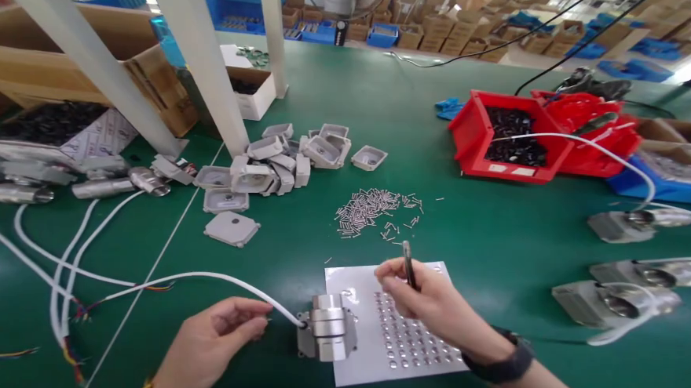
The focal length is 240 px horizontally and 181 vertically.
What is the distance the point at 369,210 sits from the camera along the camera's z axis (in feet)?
1.42

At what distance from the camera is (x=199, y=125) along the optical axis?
0.49 m

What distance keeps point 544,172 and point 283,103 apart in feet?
2.05

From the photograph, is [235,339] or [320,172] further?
[320,172]

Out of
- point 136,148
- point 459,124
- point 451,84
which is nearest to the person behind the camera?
point 136,148

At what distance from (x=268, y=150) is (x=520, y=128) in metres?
0.54

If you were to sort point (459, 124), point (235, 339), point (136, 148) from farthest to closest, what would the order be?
1. point (459, 124)
2. point (136, 148)
3. point (235, 339)

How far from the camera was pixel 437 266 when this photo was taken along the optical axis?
385 mm

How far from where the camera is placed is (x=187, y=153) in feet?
1.65

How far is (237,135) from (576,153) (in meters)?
0.67

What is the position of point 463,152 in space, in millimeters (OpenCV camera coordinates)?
(256, -121, 550)

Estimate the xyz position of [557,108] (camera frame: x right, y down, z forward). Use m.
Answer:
(0.446, -0.241, 0.543)

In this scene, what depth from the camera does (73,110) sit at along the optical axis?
1.237ft

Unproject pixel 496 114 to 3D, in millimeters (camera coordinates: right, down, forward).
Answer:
(331, -233, 557)

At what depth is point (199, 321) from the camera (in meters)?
0.23

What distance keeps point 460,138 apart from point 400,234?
0.36m

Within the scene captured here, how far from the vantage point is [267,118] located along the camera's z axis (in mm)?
574

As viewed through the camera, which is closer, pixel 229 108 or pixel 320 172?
pixel 229 108

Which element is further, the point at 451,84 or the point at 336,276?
the point at 451,84

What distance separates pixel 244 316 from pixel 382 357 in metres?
0.18

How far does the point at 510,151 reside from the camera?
51.3 centimetres

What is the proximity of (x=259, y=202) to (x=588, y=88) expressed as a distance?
1.11 meters

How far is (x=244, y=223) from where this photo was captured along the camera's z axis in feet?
1.19
